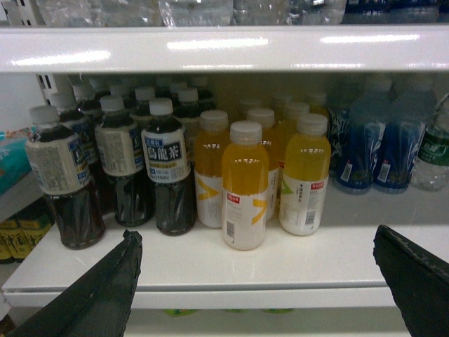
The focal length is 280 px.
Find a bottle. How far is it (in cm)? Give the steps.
Location: (245, 157)
Edges: (223, 185), (267, 185)
Size in the image = 267 - 223 = 44 px
True size ≈ 5.9 cm
Depth = focal length × true size / size in the image = 280 × 5.9 / 44 = 37.5 cm
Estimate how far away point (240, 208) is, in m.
0.37
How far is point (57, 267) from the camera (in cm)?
39.3
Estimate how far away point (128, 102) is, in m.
0.46
